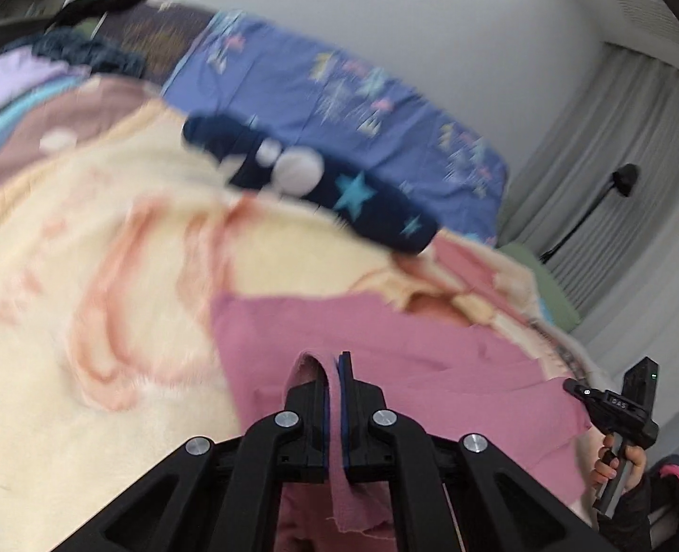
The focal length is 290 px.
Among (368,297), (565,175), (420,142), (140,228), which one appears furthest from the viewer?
(565,175)

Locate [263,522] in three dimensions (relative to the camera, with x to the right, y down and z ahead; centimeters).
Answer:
(-1.5, 4.7, 3.9)

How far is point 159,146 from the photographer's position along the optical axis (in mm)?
342

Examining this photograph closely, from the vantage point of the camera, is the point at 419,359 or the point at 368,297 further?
the point at 368,297

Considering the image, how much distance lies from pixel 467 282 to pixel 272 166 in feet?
1.201

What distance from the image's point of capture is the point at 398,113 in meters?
0.961

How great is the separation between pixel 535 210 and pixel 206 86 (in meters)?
1.643

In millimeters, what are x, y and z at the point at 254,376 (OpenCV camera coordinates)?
(-48, 56, 152)

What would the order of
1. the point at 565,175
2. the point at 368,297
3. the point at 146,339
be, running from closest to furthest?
the point at 146,339 < the point at 368,297 < the point at 565,175

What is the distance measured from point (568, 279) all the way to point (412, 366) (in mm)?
1325

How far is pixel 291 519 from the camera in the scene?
3.68 inches

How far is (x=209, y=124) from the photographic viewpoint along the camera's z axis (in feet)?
0.925

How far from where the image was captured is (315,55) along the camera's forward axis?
802 mm

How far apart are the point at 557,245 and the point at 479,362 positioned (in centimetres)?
131.5

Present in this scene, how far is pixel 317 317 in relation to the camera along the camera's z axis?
8.73 inches

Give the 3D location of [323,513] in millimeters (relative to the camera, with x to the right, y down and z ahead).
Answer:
(-7, 103, 95)

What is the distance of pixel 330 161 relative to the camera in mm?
346

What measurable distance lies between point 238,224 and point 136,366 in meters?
0.168

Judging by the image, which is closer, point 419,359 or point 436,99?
point 419,359

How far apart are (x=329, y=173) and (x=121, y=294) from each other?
10.70 inches

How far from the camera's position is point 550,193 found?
1246mm

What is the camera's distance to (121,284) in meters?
0.150

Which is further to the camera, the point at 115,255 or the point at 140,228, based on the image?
the point at 140,228
